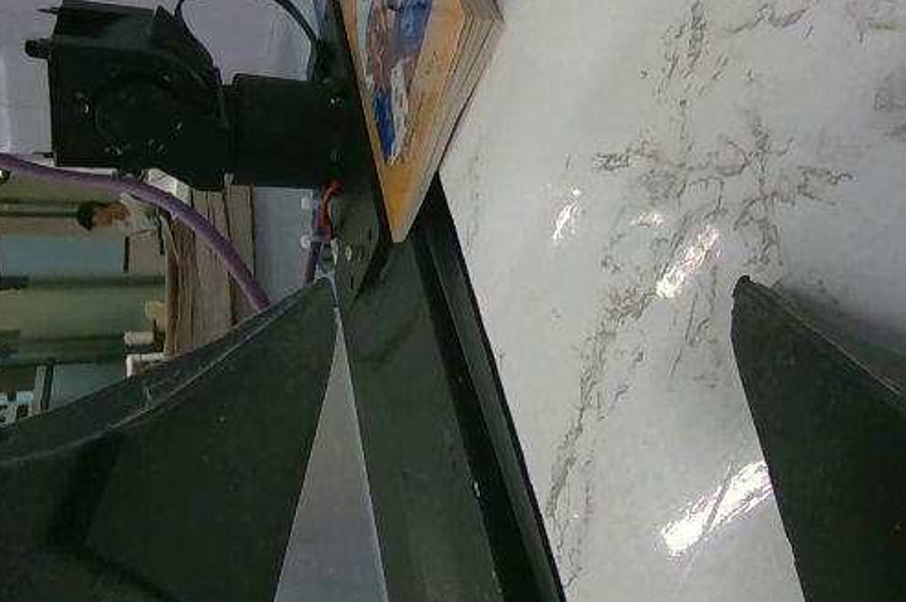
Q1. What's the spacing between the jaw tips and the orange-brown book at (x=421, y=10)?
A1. About 19.7 centimeters.

